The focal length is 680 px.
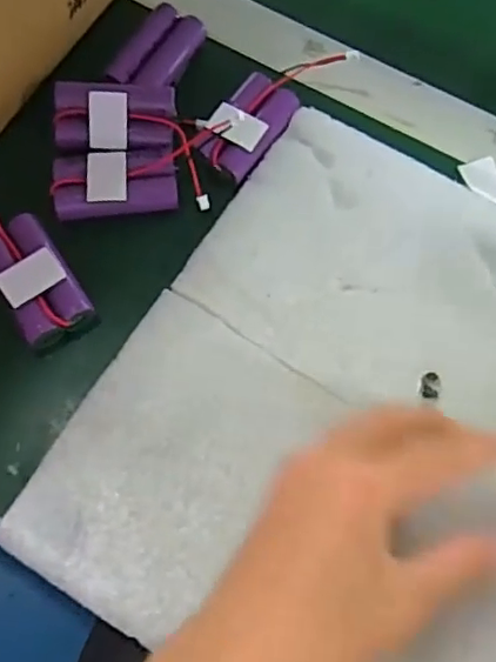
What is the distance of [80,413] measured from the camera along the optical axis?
323 mm

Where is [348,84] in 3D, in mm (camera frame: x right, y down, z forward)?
(60, -147, 404)

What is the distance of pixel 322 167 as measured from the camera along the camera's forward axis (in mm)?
380

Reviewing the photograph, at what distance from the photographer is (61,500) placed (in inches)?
12.26

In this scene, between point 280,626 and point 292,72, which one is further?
point 292,72

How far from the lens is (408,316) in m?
0.35

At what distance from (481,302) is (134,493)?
199mm

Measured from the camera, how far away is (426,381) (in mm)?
346

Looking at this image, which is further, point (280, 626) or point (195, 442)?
point (195, 442)

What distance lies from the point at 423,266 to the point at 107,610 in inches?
8.96

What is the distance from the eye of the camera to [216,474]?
0.32 metres

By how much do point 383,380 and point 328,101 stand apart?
0.565 ft

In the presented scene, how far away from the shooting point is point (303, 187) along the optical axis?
0.38 meters

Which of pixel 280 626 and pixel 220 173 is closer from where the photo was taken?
pixel 280 626

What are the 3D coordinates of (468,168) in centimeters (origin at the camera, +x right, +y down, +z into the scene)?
(12.8, -9.4, 39.9)

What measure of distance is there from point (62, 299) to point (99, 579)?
0.434ft

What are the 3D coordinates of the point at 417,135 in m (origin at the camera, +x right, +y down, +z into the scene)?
(0.101, -0.116, 0.405)

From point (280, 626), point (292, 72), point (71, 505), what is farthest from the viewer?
point (292, 72)

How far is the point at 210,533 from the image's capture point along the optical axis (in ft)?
1.01

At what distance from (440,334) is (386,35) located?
0.30 meters

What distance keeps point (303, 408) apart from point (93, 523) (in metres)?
0.11

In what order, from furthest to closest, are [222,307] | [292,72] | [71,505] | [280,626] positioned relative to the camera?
1. [292,72]
2. [222,307]
3. [71,505]
4. [280,626]

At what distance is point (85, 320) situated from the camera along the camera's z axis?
0.34 m
